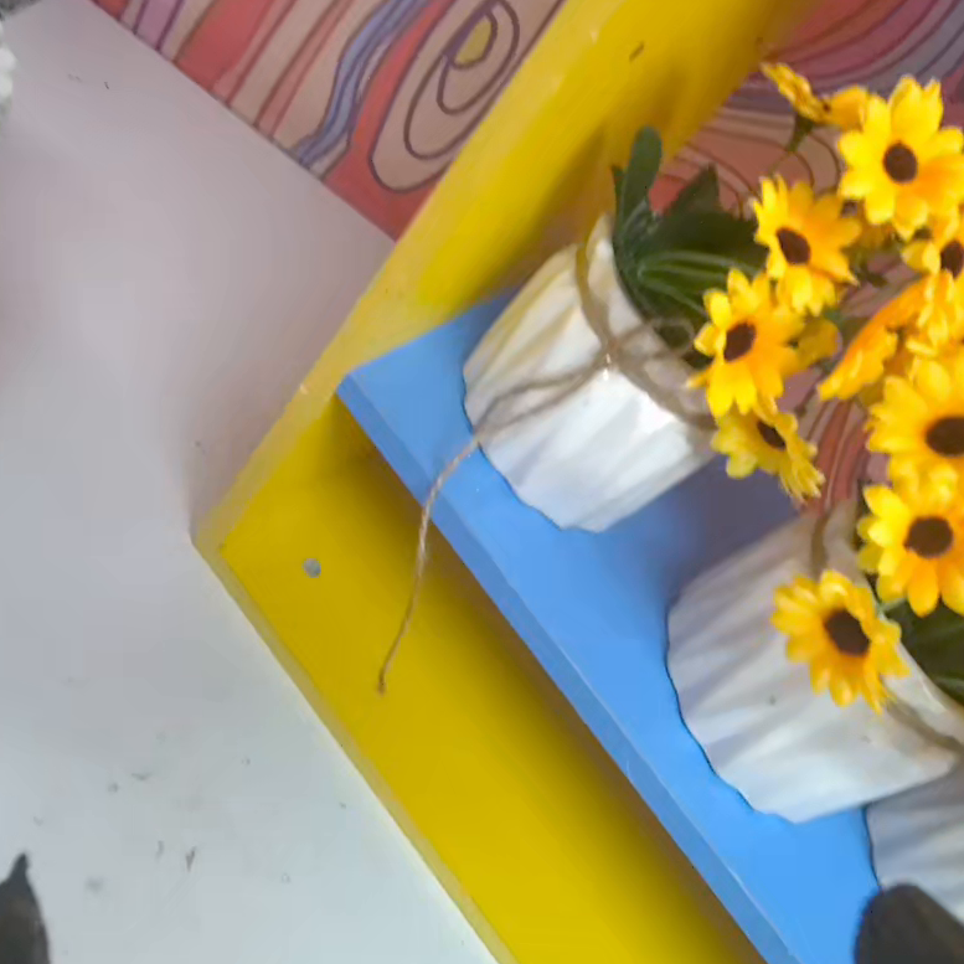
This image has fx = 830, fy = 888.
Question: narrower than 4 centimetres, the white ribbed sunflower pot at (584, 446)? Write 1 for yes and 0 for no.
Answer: 0

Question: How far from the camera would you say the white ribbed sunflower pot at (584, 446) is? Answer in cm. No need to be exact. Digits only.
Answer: 27

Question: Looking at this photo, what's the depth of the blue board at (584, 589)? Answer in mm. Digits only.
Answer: 302

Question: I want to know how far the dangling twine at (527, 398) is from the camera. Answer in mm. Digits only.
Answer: 271

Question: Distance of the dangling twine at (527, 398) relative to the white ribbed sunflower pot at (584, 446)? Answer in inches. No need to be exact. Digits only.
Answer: 1

